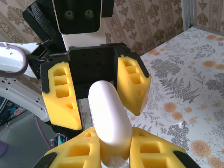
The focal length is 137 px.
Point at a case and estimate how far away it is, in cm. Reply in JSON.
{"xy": [108, 112], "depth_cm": 8.4}
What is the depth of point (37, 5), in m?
0.195
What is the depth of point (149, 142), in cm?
7.2
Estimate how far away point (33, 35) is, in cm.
60.9
